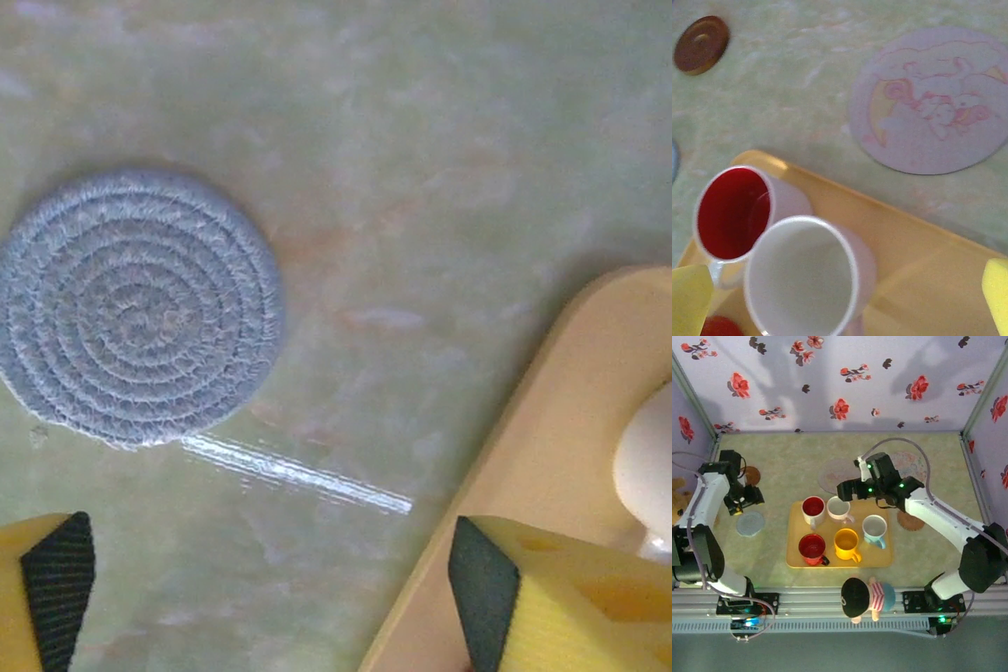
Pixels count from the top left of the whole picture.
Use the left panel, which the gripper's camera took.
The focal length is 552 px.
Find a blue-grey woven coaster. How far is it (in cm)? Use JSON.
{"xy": [135, 305], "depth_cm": 20.5}
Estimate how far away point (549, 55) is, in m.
0.191
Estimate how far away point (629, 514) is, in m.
0.257
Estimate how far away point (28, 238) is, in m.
0.194
